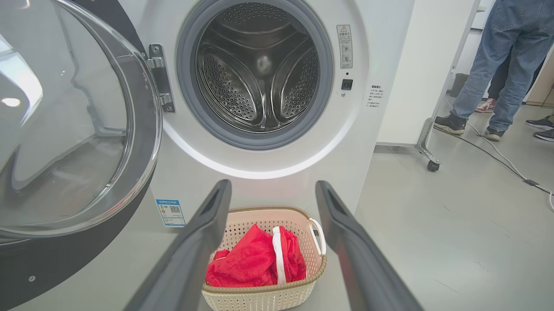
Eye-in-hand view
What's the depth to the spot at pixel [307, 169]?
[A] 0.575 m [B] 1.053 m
[A] 0.575 m
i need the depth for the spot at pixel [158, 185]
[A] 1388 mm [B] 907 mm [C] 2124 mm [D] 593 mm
[D] 593 mm
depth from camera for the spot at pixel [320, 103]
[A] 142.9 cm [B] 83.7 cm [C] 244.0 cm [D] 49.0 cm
[D] 49.0 cm
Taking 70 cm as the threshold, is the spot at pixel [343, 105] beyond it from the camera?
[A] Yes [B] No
[B] No
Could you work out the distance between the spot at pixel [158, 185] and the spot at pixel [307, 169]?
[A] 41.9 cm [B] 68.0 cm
[A] 41.9 cm
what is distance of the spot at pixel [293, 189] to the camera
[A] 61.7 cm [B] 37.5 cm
[A] 61.7 cm
